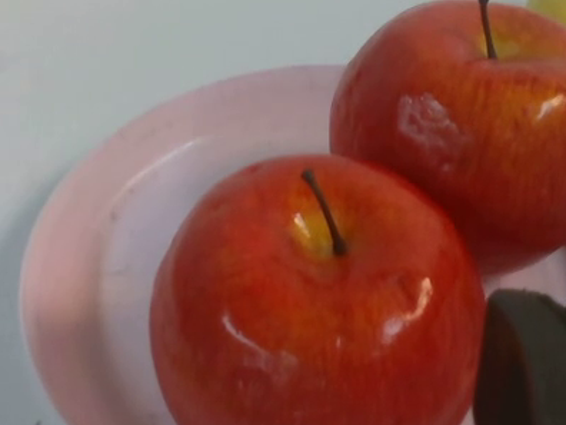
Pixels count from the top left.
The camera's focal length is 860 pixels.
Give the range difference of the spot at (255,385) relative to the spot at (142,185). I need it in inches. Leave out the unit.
-5.2
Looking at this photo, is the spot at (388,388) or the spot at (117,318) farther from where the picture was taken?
spot at (117,318)
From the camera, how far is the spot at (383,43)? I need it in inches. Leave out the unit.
9.8
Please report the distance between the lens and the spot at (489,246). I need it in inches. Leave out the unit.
9.5
